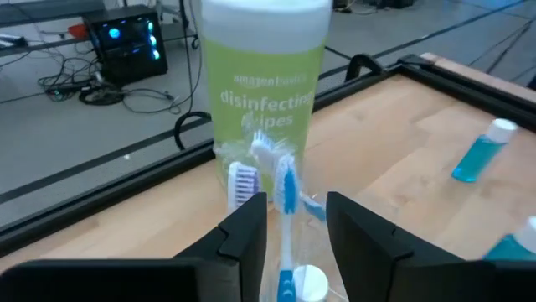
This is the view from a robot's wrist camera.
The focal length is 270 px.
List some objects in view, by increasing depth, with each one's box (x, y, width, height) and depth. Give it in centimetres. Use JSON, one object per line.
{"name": "green disinfecting wipes container", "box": [202, 0, 130, 164], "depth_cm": 20.1}
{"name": "small blue liquid bottle", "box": [451, 118, 67, 64], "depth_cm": 32.7}

